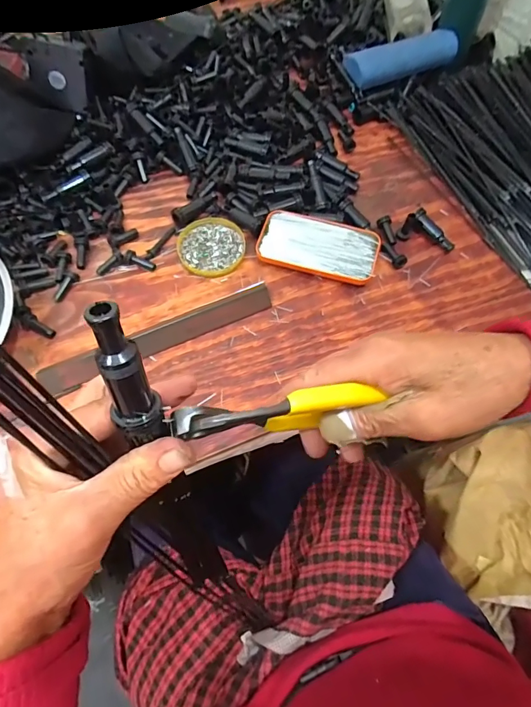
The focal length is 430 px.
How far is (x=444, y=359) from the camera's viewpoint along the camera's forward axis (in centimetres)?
22.6

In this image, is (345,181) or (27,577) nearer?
(27,577)

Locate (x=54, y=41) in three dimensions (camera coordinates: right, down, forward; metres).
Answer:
(-0.271, -0.402, 0.547)

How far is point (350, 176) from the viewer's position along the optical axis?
590mm

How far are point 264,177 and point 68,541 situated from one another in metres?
0.507

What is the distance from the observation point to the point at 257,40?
0.695m

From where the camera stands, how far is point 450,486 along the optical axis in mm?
722

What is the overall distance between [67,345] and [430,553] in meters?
0.513

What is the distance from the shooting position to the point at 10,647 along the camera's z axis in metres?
0.200

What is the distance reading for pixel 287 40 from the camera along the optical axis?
70.6 cm

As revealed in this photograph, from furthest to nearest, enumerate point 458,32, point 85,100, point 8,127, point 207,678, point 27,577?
point 458,32 > point 85,100 > point 8,127 > point 207,678 > point 27,577

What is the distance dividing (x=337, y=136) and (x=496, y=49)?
33.3 centimetres

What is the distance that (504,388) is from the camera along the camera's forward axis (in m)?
0.219

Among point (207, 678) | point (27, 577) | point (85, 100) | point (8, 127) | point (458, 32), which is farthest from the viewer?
point (458, 32)

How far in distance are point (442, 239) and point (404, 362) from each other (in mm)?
378

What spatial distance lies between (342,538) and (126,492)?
36.5 cm

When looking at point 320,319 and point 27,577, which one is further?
point 320,319

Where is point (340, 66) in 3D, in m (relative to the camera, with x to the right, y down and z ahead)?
(0.118, -0.454, 0.672)

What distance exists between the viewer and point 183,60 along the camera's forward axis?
64.1 centimetres

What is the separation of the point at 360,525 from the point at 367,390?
0.320 meters

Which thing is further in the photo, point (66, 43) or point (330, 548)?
point (66, 43)

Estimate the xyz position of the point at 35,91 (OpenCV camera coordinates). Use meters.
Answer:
(-0.305, -0.347, 0.564)

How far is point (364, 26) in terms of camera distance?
2.297ft
